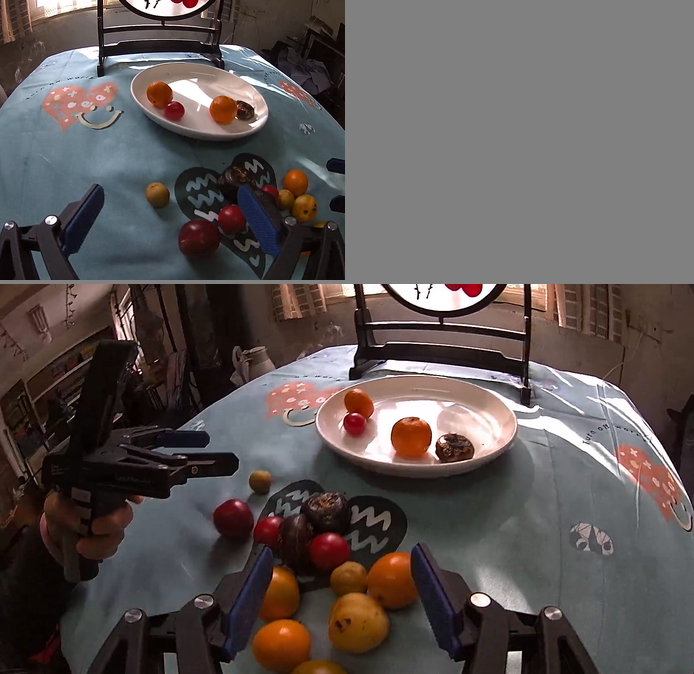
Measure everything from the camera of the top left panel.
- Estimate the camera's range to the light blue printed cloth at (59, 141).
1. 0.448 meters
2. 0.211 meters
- 2.
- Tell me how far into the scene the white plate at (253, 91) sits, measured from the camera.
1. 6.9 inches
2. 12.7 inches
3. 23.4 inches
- 2.
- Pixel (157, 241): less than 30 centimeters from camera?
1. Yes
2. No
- 1.
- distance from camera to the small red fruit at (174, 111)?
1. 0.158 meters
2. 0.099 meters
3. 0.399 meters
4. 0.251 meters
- 4.
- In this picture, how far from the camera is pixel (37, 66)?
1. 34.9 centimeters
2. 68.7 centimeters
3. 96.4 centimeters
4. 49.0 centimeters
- 2.
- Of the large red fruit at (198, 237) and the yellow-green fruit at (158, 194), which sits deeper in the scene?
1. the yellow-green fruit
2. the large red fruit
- 1.
